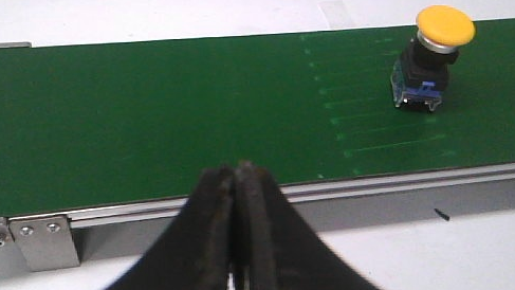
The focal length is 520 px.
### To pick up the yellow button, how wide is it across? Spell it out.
four centimetres

